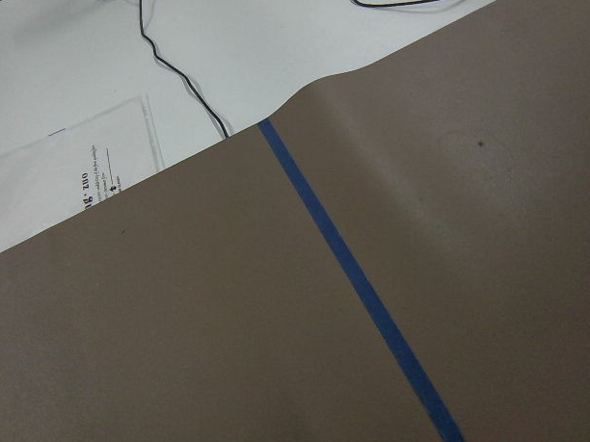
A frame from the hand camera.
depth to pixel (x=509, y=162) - 296 mm.
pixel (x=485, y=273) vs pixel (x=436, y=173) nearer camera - Pixel (x=485, y=273).
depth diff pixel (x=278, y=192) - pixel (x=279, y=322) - 50 mm.
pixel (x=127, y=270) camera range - 321 mm.
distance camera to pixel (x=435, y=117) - 327 mm.
